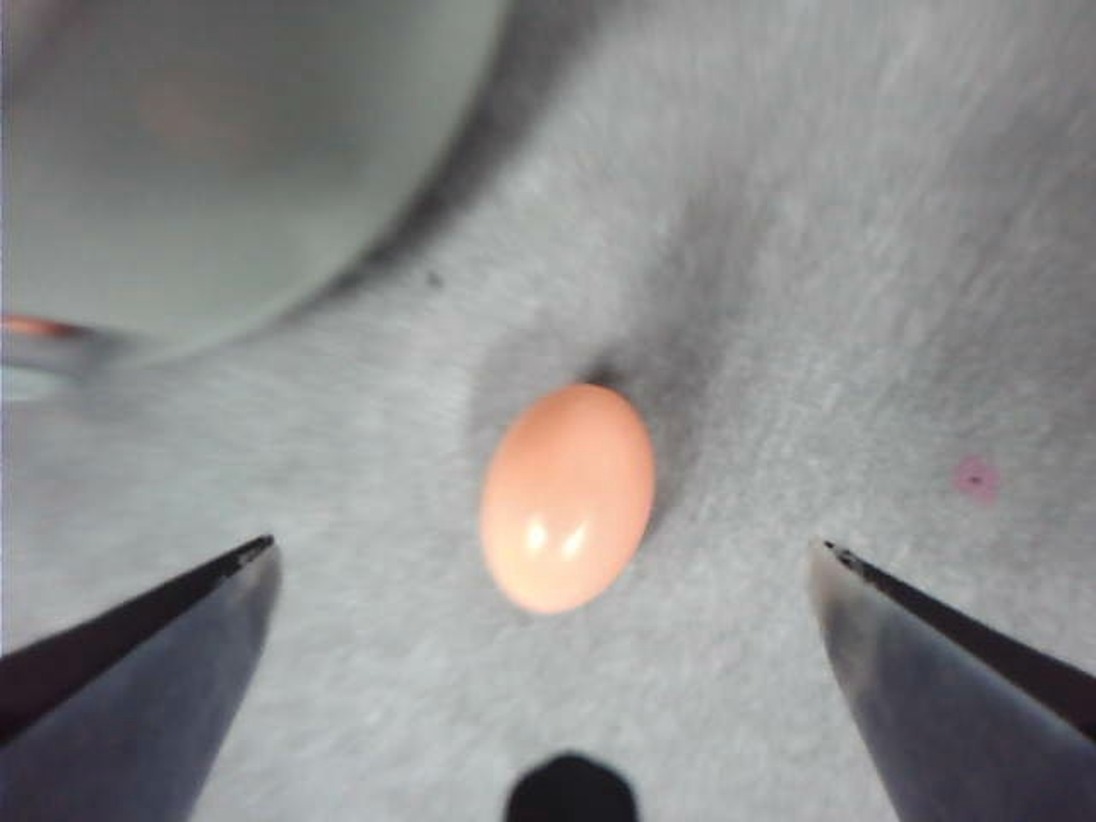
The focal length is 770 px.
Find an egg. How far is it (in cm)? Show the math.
Location: (569, 487)
Edges: (515, 601), (618, 394)
Size in pixels = √((618 − 515)² + (601 − 394)²) = 231 px
Actual size ≈ 5.9 cm
Distance from the camera = focal length × actual size / size in pixels = 770 × 5.9 / 231 = 19.7 cm
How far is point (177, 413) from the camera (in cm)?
24.7
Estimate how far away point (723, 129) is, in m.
0.216
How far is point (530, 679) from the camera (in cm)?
22.3
